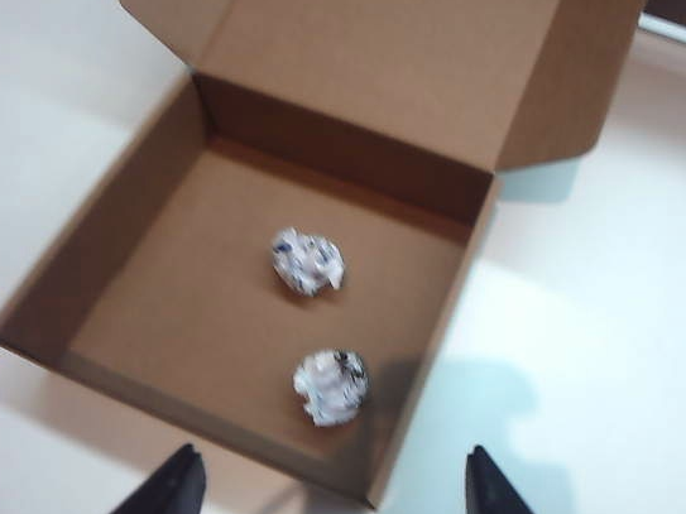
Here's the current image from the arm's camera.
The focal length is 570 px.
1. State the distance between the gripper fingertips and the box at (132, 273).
The gap is 29.9 cm.
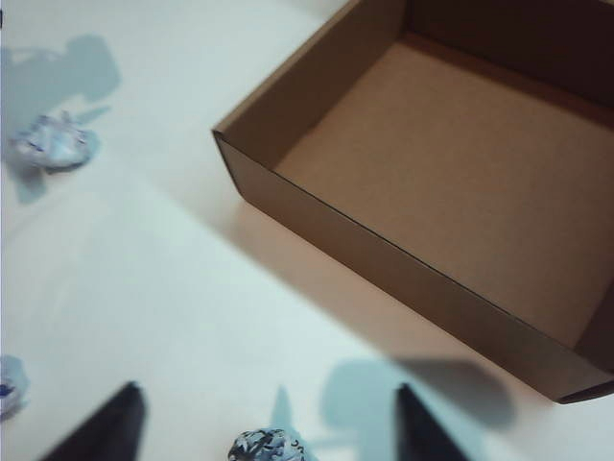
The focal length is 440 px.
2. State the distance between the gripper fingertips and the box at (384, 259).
The gap is 11.3 cm.
